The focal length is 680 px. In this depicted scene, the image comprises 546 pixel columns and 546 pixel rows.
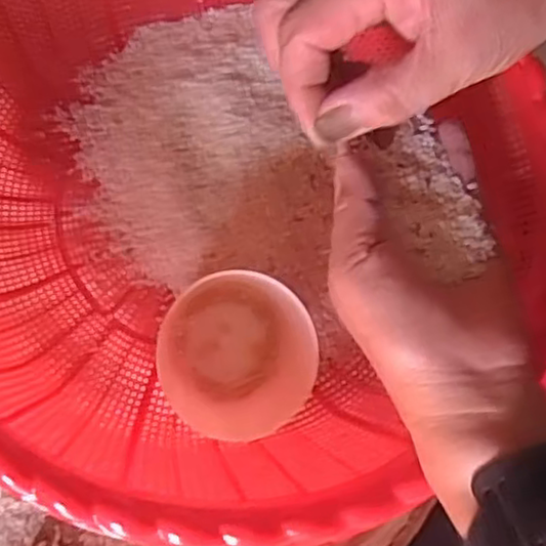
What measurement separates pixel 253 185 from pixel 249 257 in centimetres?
4.5

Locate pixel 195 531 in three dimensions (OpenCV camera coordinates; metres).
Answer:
(-0.030, 0.096, 0.275)

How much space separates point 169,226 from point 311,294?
9.4 cm

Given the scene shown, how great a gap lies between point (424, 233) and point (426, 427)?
3.43 inches

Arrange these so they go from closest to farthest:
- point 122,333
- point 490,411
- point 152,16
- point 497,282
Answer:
point 490,411
point 497,282
point 122,333
point 152,16

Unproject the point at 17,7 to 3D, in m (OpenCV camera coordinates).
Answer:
(-0.151, -0.157, 0.381)

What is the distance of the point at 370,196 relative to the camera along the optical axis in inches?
12.11

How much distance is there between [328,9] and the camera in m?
0.245

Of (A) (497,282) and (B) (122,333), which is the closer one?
(A) (497,282)

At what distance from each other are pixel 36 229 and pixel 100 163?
0.056 m

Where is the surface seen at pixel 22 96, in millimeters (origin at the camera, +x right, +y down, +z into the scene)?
(-158, -111, 412)

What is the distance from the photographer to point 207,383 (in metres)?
0.398

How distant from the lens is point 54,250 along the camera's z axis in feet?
1.329

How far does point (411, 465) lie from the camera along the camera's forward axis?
0.999 ft

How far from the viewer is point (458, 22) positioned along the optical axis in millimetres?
245

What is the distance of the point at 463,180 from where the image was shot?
0.329 meters

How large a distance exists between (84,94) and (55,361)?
17.2cm

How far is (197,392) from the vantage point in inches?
15.61

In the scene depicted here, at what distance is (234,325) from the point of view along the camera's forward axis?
403mm

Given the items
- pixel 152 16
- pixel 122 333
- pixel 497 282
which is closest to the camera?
pixel 497 282

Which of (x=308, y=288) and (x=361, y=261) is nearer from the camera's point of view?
(x=361, y=261)

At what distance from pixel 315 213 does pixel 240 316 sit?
0.076 m

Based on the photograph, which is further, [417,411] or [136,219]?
[136,219]
